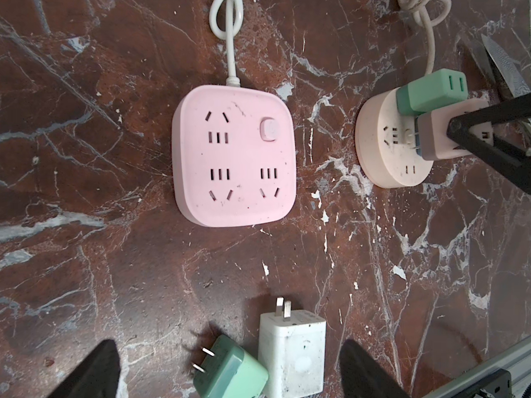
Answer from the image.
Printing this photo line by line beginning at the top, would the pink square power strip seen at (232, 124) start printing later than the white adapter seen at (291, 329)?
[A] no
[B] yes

A

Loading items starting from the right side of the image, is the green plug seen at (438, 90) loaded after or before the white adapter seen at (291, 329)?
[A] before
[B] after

A

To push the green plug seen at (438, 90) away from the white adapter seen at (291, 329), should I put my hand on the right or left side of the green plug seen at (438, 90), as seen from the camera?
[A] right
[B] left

B

